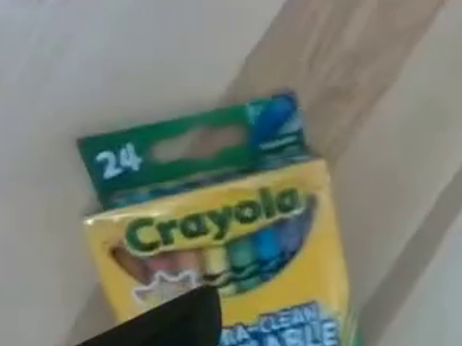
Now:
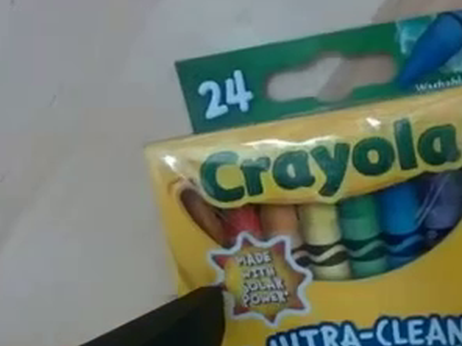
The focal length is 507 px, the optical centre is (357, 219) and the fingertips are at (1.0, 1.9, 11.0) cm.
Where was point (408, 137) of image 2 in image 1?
[269, 198]
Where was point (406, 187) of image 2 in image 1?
[269, 228]
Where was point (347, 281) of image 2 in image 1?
[235, 295]
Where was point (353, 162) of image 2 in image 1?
[235, 217]
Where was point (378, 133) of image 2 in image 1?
[249, 196]
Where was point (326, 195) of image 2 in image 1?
[218, 239]
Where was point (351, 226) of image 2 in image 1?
[235, 258]
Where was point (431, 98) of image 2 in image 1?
[281, 171]
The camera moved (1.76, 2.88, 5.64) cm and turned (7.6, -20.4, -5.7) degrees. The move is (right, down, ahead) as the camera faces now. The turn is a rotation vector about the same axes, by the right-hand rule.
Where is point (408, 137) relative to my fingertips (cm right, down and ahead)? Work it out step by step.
In image 1: (269, 198)
Lens distortion: small
Without the rotation = (269, 198) rotated by (-7.6, 20.4, 5.7) degrees = (451, 266)
Shift in y = 266 - 137 = 129 px
Pixels from centre = 266 - 219 = 47 px
Depth = (focal length * move down - pixels from centre * move ahead) / shift = (507 * 2.88 - 47 * 5.64) / 129 = (1460.16 - 265.08) / 129 = 1195.08 / 129 = 9.3 cm
Right of the camera = (x - centre x) * depth / focal length = (408 - 357) * 9.3 / 507 = 0.9 cm
Down from the camera = (y - centre y) * depth / focal length = (137 - 219) * 9.3 / 507 = -1.5 cm
From the fingertips = (right, down, depth) - fingertips = (0.9, -1.5, 9.3) - (1.0, 1.9, 11.0) = (-0.1, -3.4, -1.7) cm
Between the fingers? no
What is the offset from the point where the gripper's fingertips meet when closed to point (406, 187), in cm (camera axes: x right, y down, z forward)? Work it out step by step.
In image 1: (269, 228)
Lens distortion: small
Without the rotation = (269, 228) rotated by (-7.6, 20.4, 5.7) degrees = (448, 297)
Shift in y = 297 - 187 = 110 px
Pixels from centre = 297 - 219 = 78 px
Depth = (focal length * move down - pixels from centre * move ahead) / shift = (507 * 2.88 - 78 * 5.64) / 110 = (1460.16 - 439.92) / 110 = 1020.24 / 110 = 9.3 cm
Right of the camera = (x - centre x) * depth / focal length = (406 - 357) * 9.3 / 507 = 0.9 cm
Down from the camera = (y - centre y) * depth / focal length = (187 - 219) * 9.3 / 507 = -0.6 cm
From the fingertips = (right, down, depth) - fingertips = (0.9, -0.6, 9.3) - (1.0, 1.9, 11.0) = (-0.1, -2.5, -1.7) cm
Between the fingers? no
